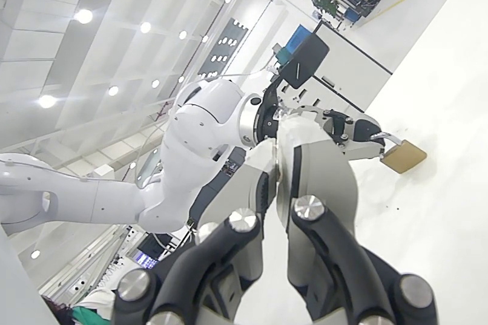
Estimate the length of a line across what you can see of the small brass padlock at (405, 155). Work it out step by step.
Actual span ≈ 4.0 cm
Endpoints: (392, 169), (415, 146)
Span in the image = √((415 − 392)² + (169 − 146)²) = 33 px
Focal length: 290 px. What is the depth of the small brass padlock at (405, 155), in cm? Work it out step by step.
Distance = focal length × actual span / span in the image = 290 × 4.0 / 33 = 35.2 cm
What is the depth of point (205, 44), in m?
6.523
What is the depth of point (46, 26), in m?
3.434
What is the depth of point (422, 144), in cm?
36.7
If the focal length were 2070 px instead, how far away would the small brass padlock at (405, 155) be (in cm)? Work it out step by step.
Distance = focal length × actual span / span in the image = 2070 × 4.0 / 33 = 250.9 cm
